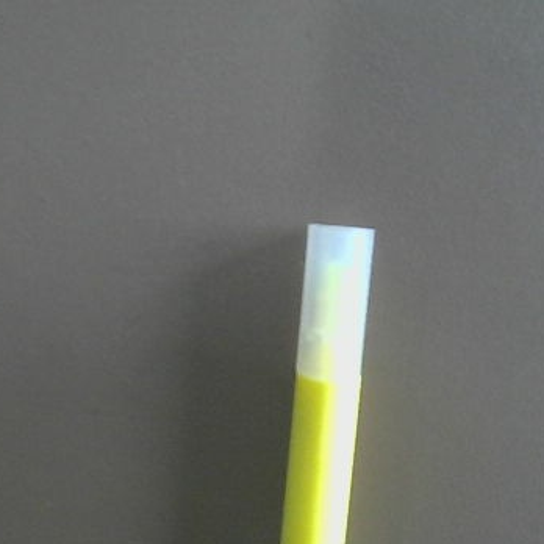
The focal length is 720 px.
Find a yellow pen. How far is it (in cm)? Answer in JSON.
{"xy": [340, 250], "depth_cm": 16.5}
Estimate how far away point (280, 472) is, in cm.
18.1
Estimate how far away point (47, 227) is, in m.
0.171
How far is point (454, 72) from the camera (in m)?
0.171
